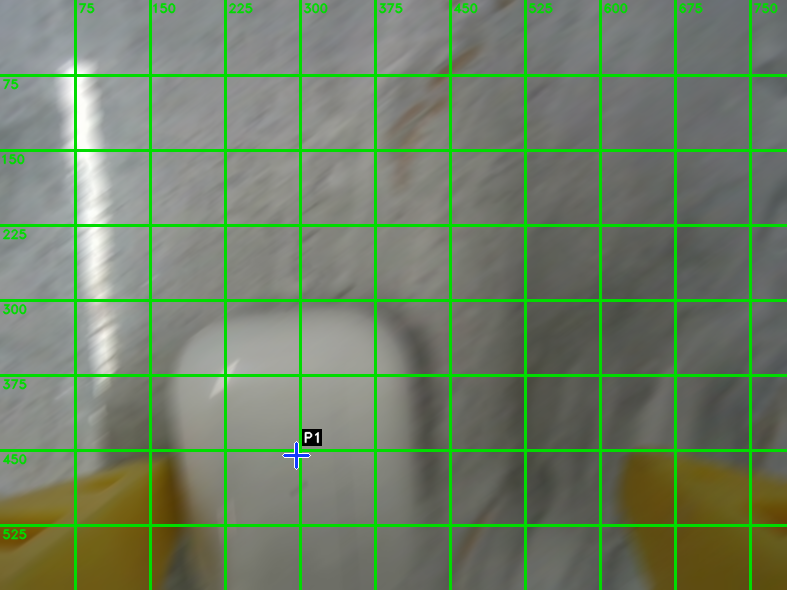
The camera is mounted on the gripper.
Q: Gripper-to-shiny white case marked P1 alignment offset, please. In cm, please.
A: 1.8 centimeters to the left, 1.1 centimeters up
